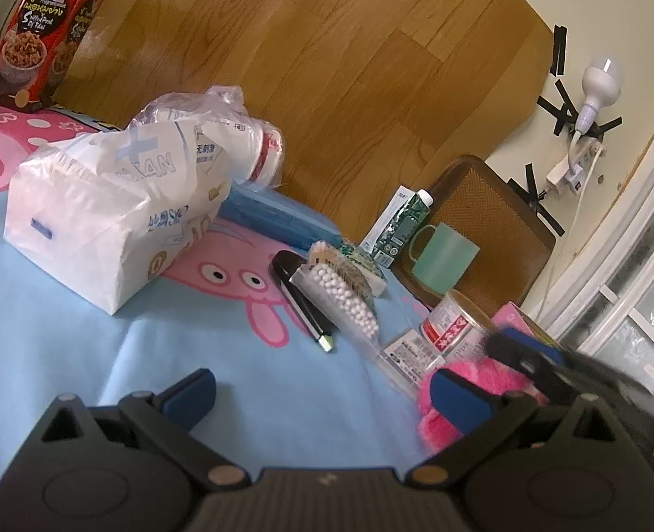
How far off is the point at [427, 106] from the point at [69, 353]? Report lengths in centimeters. 52 centimeters
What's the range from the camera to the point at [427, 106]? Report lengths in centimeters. 46 centimeters
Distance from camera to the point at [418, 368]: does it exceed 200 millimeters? yes
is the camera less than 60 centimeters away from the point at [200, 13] yes
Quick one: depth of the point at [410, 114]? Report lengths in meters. 0.47 meters
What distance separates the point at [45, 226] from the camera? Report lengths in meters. 0.12 meters
